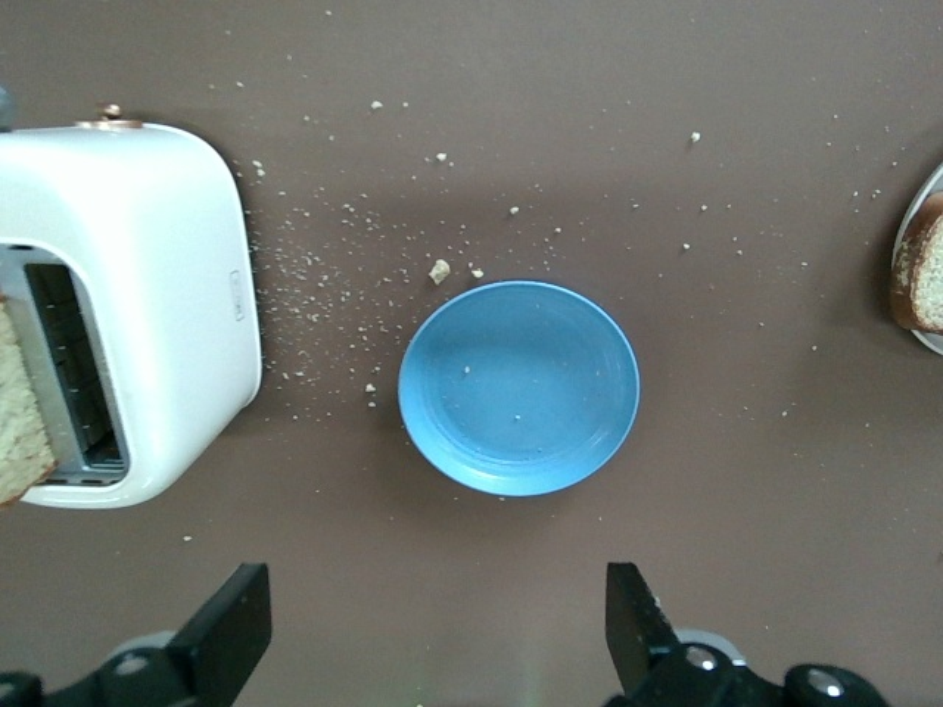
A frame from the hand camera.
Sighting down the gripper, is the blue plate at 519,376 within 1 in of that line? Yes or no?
no
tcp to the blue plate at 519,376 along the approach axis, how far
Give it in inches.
12.6
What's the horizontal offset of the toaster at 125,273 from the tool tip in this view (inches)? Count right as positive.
-6.9
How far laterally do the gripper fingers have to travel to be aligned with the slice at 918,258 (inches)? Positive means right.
+12.7
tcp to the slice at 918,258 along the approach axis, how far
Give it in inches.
9.8
